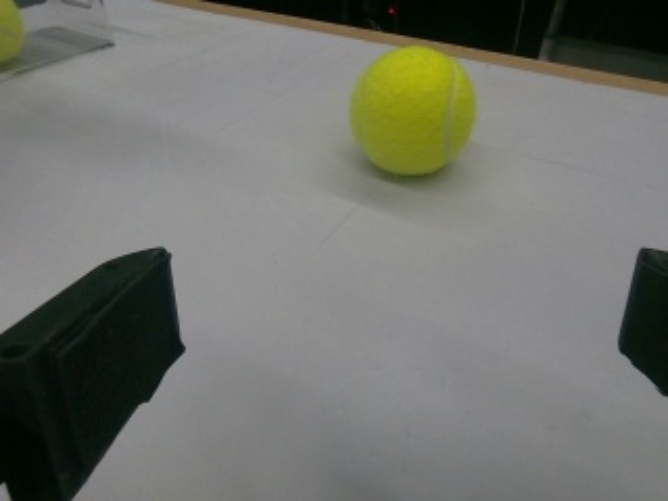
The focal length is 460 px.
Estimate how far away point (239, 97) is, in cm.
33.3
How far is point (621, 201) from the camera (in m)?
0.246
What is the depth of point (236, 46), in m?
0.418
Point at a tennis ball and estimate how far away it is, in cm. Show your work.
Pixel: (414, 90)
Edge pixels: (413, 46), (413, 174)
Apparent size = 174 - 46 = 128 px
Real size ≈ 6.2 cm
Distance from the camera = focal length × real size / apparent size = 460 × 6.2 / 128 = 22.3 cm
